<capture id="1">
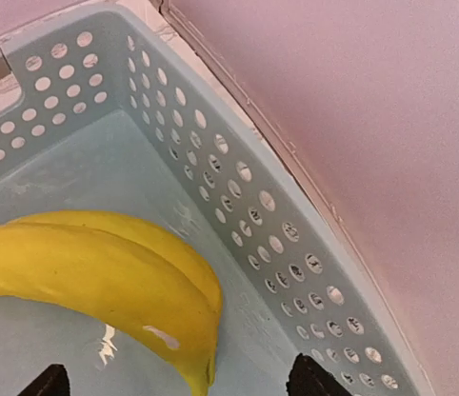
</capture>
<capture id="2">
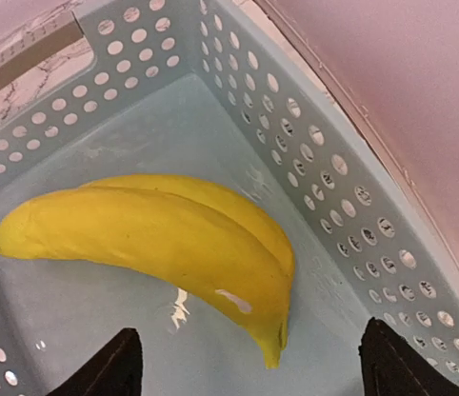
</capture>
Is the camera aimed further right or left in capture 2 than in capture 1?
Left

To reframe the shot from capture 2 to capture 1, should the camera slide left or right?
Right

